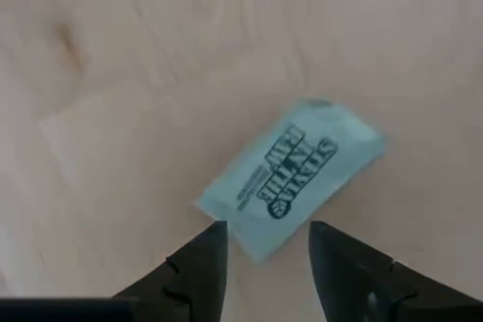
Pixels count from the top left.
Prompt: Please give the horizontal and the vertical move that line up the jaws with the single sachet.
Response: right: 10 millimeters, up: 15 millimeters

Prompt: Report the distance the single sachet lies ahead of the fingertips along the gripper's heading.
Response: 15 millimeters

